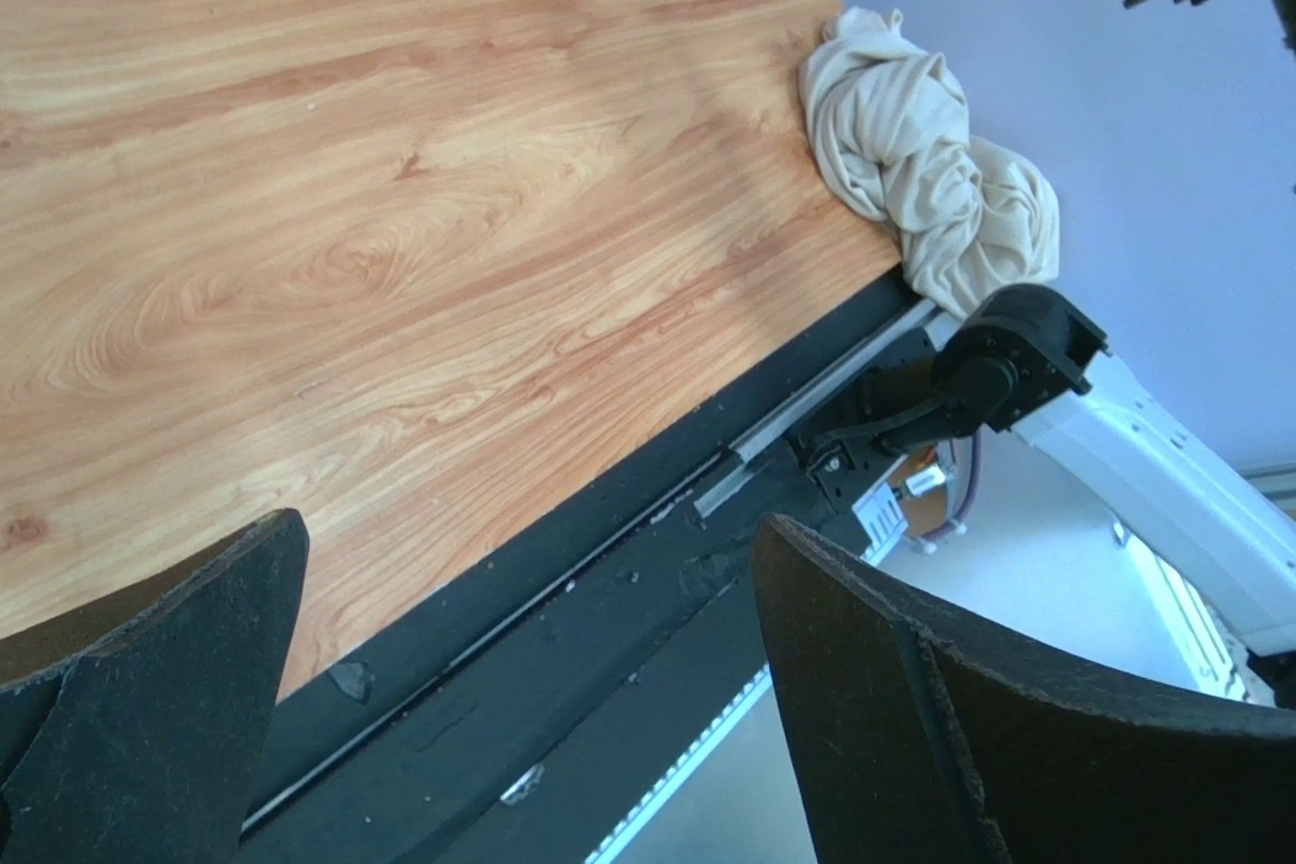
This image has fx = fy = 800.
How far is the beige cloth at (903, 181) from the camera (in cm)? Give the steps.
Actual size ≈ 10.4 cm
Opposite edges: (863, 215), (968, 127)
Size in pixels = √((968 - 863)² + (215 - 127)²) = 137 px
Depth = focal length · actual size / size in pixels = 800 · 10.4 / 137 = 60.7 cm
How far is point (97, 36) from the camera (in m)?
0.370
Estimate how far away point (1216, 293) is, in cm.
66.1
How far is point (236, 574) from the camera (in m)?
0.113
